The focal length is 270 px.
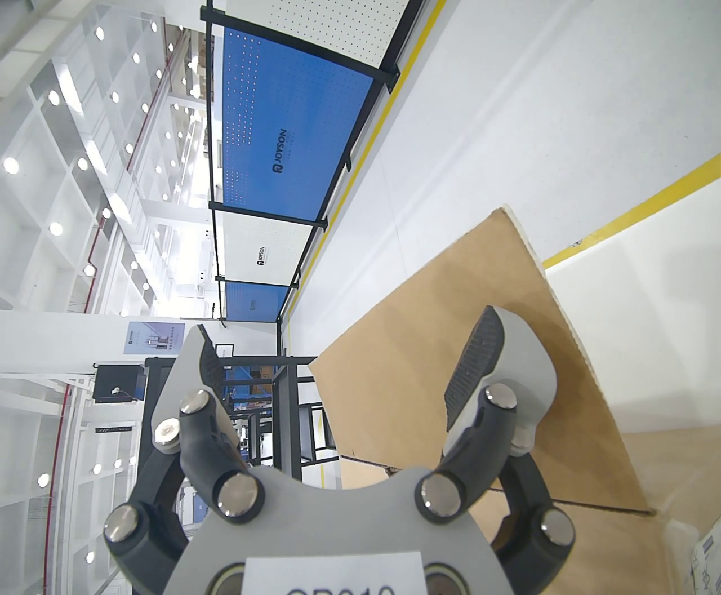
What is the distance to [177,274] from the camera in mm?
4875

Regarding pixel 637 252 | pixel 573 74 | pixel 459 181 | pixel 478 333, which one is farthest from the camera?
pixel 459 181

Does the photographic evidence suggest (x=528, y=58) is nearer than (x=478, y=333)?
No

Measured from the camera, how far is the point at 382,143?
1871 millimetres

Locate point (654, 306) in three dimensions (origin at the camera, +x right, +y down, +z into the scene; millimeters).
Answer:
(228, 8, 192)

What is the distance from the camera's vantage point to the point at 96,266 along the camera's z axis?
425.9cm

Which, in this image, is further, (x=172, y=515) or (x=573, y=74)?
(x=573, y=74)

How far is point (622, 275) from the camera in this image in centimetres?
21.0

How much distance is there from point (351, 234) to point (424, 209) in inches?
35.00

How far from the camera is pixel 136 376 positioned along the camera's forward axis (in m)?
3.335

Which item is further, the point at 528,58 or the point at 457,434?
the point at 528,58

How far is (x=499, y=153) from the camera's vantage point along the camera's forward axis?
1032 mm

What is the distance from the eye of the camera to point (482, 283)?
4.47 inches

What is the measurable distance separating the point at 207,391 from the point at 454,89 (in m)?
1.654

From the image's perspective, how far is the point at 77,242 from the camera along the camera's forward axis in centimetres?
397.7

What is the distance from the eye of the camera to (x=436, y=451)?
0.548ft

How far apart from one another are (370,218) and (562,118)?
1.289 m

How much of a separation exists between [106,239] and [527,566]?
20.152 ft

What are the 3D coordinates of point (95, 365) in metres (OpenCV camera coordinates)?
(-3.202, 0.866, 3.203)

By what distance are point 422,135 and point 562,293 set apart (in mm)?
1531

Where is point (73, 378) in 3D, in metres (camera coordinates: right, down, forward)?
(-3.653, 1.076, 3.315)

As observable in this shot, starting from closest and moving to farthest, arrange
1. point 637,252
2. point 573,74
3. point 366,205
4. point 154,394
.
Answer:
point 637,252 < point 154,394 < point 573,74 < point 366,205
